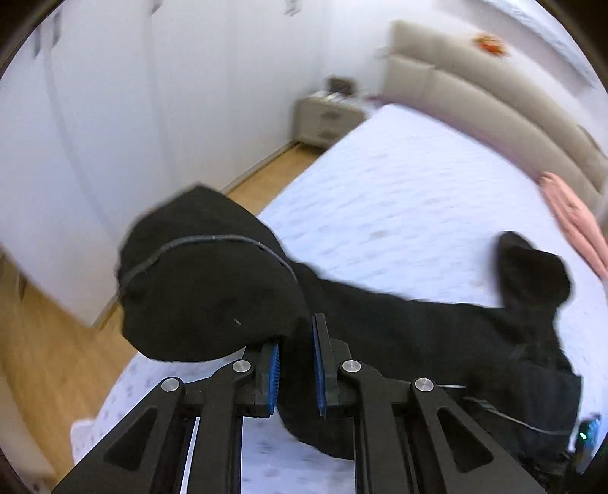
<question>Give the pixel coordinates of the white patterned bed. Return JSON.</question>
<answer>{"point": [399, 198]}</answer>
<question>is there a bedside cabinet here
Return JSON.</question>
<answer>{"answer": true}</answer>
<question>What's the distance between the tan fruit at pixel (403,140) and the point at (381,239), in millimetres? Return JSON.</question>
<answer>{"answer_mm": null}</answer>
